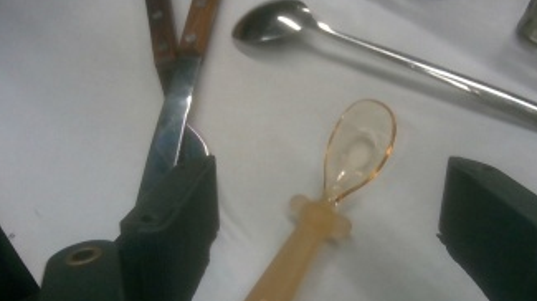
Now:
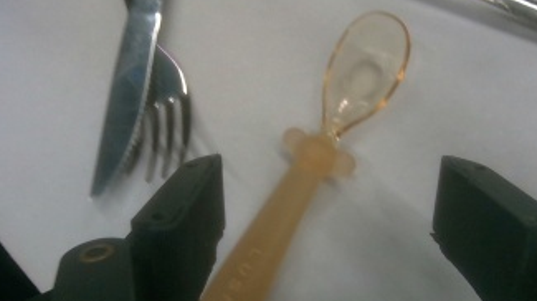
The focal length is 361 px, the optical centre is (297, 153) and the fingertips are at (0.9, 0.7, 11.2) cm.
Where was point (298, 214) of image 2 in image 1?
[302, 269]
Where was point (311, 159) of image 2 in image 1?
[313, 221]
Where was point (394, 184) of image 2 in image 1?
[386, 244]
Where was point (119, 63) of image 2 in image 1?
[156, 137]
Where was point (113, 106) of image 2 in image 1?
[147, 175]
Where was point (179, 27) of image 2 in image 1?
[205, 109]
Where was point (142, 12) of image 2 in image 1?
[177, 98]
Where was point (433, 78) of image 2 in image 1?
[418, 152]
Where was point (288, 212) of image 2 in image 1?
[293, 267]
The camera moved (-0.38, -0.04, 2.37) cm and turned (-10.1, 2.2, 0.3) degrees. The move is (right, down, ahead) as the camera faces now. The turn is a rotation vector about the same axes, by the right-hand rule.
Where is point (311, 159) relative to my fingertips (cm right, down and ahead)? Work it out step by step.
In image 1: (313, 221)
Lens distortion: small
With the camera's turn undone = (313, 221) rotated by (10.1, -2.2, -0.3) degrees = (299, 156)
Parallax in x = 299 - 311 = -12 px
Pixels from centre = 299 - 297 = 2 px
Depth = (focal length * move right - pixels from centre * move ahead) / parallax = (361 * (-0.38) - 2 * 2.37) / (-12) = (-137.18 - 4.74) / (-12) = -141.92 / (-12) = 11.8 cm
Right of the camera = (x - centre x) * depth / focal length = (311 - 297) * 11.8 / 361 = 0.5 cm
Down from the camera = (y - centre y) * depth / focal length = (159 - 153) * 11.8 / 361 = 0.2 cm
From the fingertips = (right, down, depth) - fingertips = (0.5, 0.2, 11.8) - (0.9, 0.7, 11.2) = (-0.4, -0.5, 0.6) cm
Between the fingers? maybe
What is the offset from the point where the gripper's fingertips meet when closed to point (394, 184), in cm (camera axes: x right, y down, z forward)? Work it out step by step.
In image 1: (386, 244)
Lens distortion: small
With the camera's turn undone = (386, 244) rotated by (10.1, -2.2, -0.3) degrees = (369, 178)
Parallax in x = 369 - 394 = -25 px
Pixels from centre = 369 - 297 = 72 px
Depth = (focal length * move right - pixels from centre * move ahead) / parallax = (361 * (-0.38) - 72 * 2.37) / (-25) = (-137.18 - 170.64) / (-25) = -307.82 / (-25) = 12.3 cm
Right of the camera = (x - centre x) * depth / focal length = (394 - 297) * 12.3 / 361 = 3.3 cm
Down from the camera = (y - centre y) * depth / focal length = (184 - 153) * 12.3 / 361 = 1.1 cm
From the fingertips = (right, down, depth) - fingertips = (3.3, 1.1, 12.3) - (0.9, 0.7, 11.2) = (2.4, 0.4, 1.1) cm
Between the fingers? maybe
